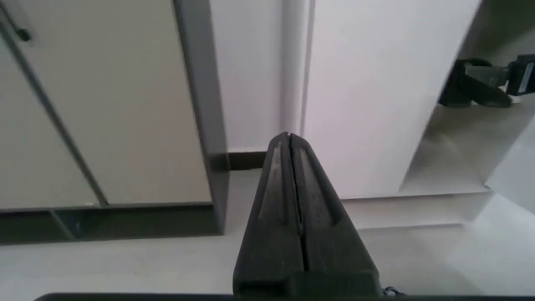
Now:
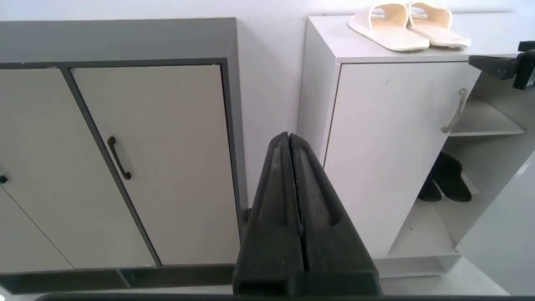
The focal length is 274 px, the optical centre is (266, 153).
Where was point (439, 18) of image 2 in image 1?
out of view
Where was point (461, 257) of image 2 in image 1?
[493, 193]
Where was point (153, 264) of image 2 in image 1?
[96, 202]
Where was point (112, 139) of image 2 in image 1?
out of view
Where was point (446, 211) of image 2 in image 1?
[471, 140]
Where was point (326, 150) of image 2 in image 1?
out of view
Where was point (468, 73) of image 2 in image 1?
out of view
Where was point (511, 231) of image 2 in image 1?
out of view
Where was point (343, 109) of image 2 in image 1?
out of view
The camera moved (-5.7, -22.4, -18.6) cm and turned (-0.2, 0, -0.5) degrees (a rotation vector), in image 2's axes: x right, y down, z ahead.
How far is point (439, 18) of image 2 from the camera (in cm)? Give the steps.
Match in image 1: out of view, so can't triangulate
Depth ≈ 56.0 cm
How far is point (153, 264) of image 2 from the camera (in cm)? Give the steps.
Match in image 1: (96, 202)
Lens distortion: small
With the camera's turn undone = (96, 202) rotated by (0.2, 0, 0.5) degrees = (96, 200)
Disparity in y = 200 − 264 = -64 px
Pixels from centre = 200 − 153 = 47 px
Depth = (focal length × move down − pixels from centre × move ahead) / disparity = (274 × (-22.4) − 47 × (-18.6)) / (-64) = (-6137.6 − (-874.2)) / (-64) = -5263.4 / (-64) = 82.2 cm
